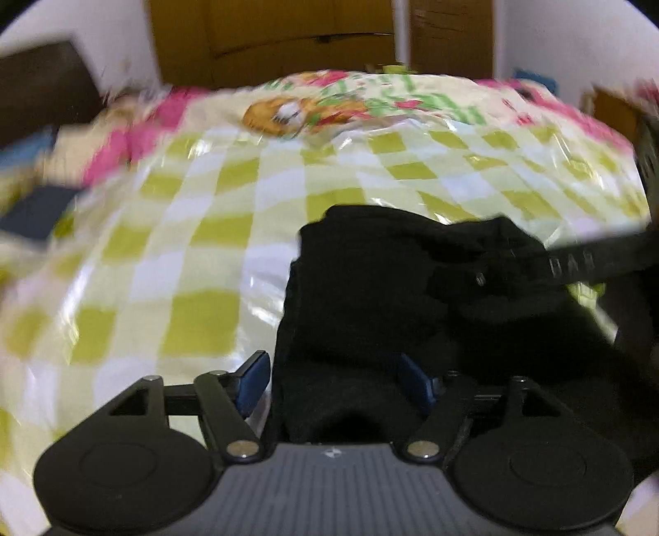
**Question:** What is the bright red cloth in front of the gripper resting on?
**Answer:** The cloth in front of the gripper is black, not red, and it rests on a plastic-looking checked cover.

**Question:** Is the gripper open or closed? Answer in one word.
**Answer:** Open

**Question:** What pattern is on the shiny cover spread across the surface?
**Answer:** It has a yellow-green and white checked pattern.

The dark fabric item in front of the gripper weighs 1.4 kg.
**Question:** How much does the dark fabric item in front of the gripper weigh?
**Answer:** 1.4 kg

**Question:** depth of the spot @ (288, 37)
Round it. Write numbers in words.
**Answer:** One hundred fifty-one centimetres.

